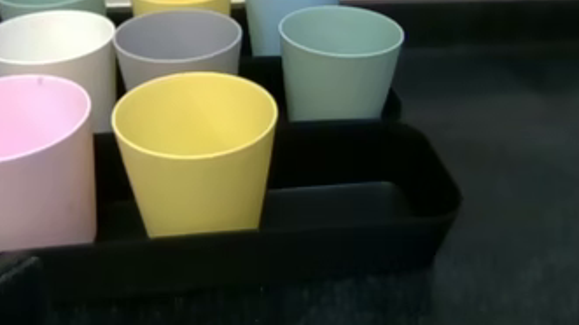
1. What is the Euclidean distance between the point at [434, 41] and the point at [160, 259] in centimetres?
35.3 cm.
2. Let me know the depth of the point at [532, 287]. Use centimetres.
30.1 cm.
3. Quick one: the point at [490, 109] or the point at [160, 259], which is farther out from the camera?
The point at [490, 109].
4. How much farther off is the point at [67, 25] than the point at [32, 282] in centimetres?
25.8 cm.
5. Looking at this photo, would you say the point at [158, 35] is nearer to the camera than the point at [434, 41]? (yes/no)
Yes.
